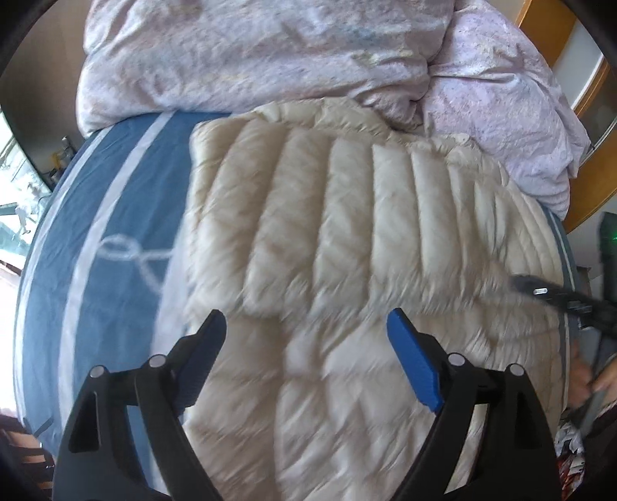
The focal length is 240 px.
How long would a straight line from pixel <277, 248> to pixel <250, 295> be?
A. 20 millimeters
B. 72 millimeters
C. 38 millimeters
C. 38 millimeters
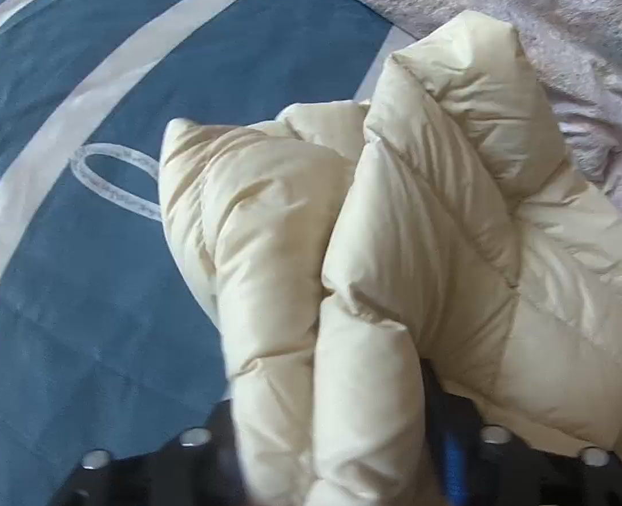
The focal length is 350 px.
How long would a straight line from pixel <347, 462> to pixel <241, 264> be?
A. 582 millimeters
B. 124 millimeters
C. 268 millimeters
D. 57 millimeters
D. 57 millimeters
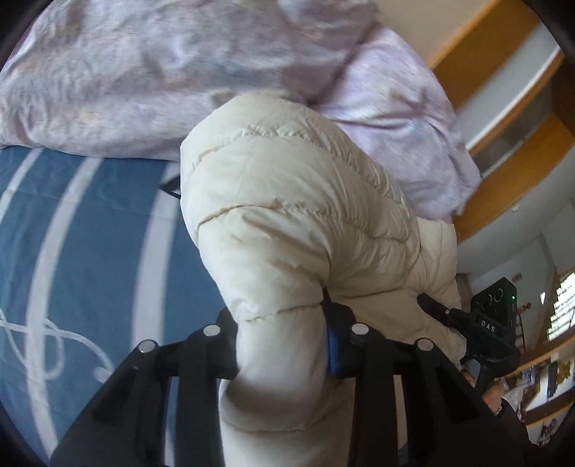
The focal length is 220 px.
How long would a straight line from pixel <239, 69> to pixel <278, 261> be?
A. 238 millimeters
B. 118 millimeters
A. 238 millimeters
